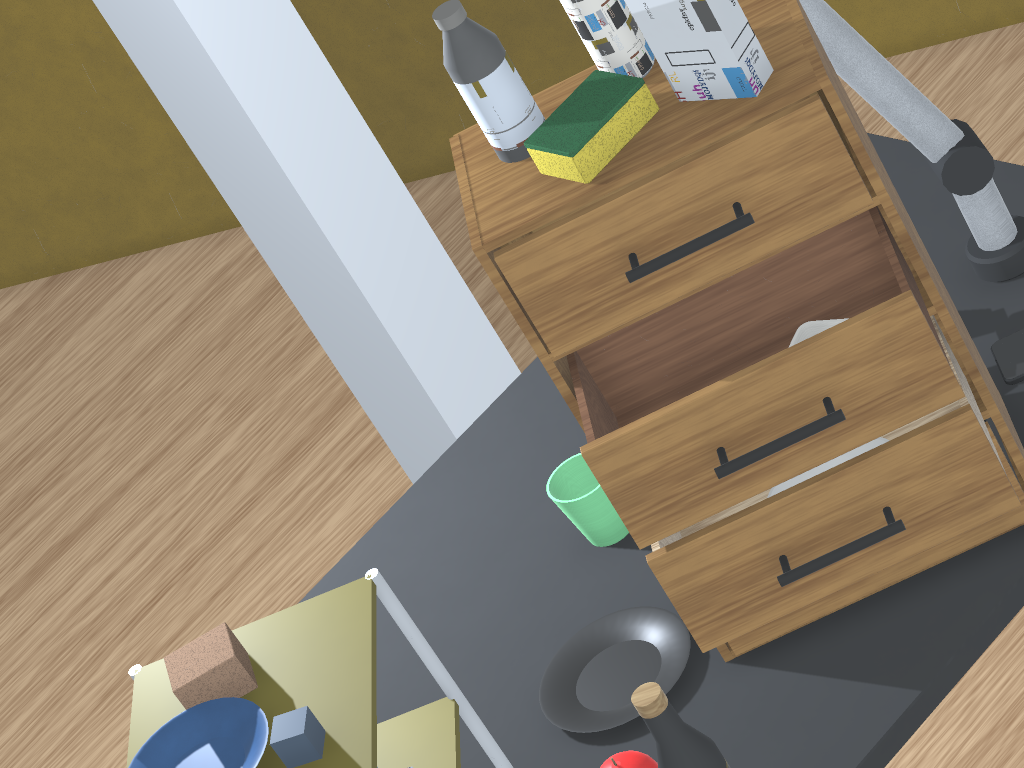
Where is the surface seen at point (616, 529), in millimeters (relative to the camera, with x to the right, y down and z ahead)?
(115, 160, 3586)

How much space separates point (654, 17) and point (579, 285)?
26.2 centimetres

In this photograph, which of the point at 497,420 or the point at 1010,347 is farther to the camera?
the point at 497,420

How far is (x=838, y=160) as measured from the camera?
3028 mm

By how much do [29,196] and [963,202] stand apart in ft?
10.807

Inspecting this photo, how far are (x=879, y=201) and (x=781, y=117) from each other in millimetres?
145

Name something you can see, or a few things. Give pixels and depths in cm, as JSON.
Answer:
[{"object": "cup", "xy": [585, 502], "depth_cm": 354.7}, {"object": "sponge", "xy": [591, 126], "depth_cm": 303.5}]

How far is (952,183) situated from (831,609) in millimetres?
517

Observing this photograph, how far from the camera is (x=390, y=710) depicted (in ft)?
11.686

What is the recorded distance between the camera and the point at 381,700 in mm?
3582

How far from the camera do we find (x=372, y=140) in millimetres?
4961

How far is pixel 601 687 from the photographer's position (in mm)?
3421

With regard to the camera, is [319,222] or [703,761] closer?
[703,761]

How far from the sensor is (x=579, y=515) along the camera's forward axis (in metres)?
3.564

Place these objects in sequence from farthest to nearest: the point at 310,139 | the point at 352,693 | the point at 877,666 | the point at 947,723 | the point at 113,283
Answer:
the point at 113,283
the point at 310,139
the point at 947,723
the point at 877,666
the point at 352,693

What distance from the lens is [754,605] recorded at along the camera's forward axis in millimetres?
3124

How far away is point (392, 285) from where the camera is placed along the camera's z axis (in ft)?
16.540

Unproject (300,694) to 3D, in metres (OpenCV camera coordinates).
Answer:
(-0.197, 0.289, 3.044)
